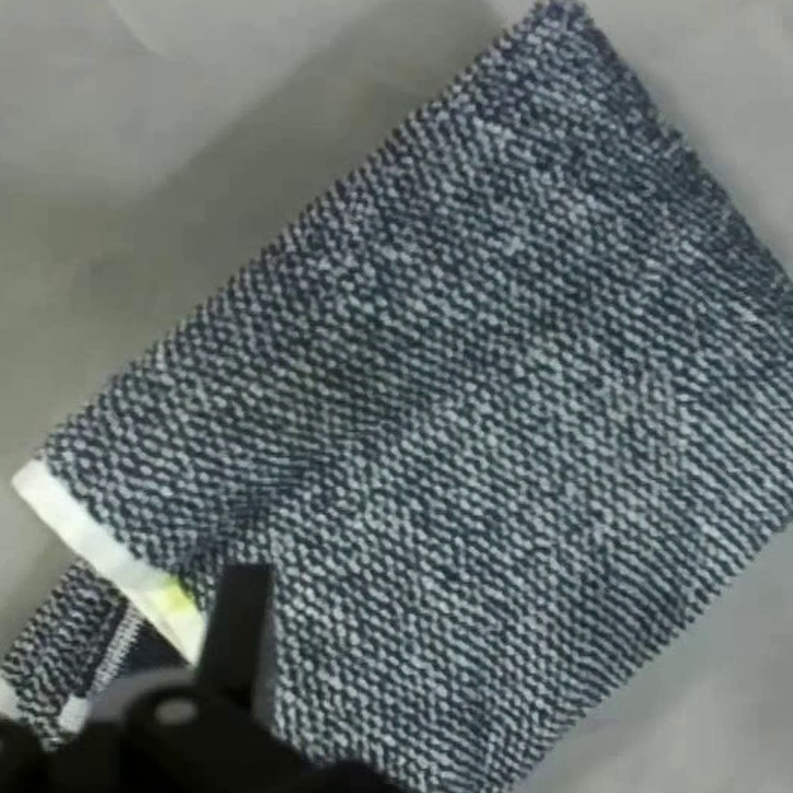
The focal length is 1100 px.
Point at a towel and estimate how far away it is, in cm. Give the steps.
Pixel: (497, 404)
Edges: (227, 285), (596, 704)
Size in pixels = sqrt((596 - 227)**2 + (704 - 285)**2) = 558 px
True size ~ 13.9 cm
Depth = focal length * true size / size in pixels = 1100 * 13.9 / 558 = 27.4 cm
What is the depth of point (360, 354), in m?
0.24
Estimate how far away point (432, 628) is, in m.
0.26
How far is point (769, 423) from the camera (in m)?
0.27
